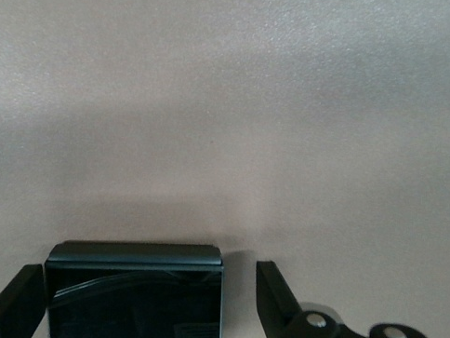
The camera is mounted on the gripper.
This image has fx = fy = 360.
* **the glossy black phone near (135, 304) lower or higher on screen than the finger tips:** Lower.
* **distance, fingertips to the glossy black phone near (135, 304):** 0.023 meters.
